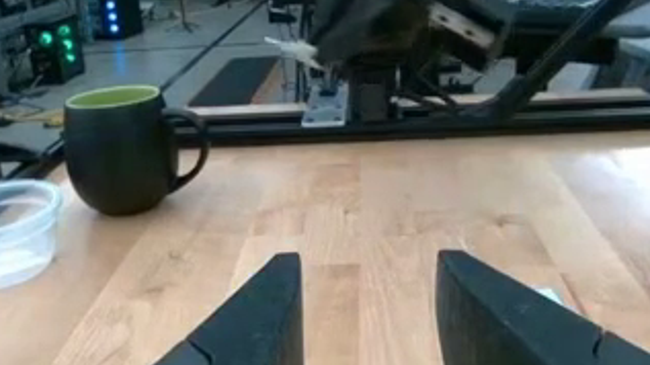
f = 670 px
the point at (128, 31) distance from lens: 193.3 in
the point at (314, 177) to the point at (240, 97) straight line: 105.2 in
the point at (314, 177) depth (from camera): 26.3 in
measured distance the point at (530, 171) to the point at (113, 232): 15.4 in
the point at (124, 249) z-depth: 21.4 in
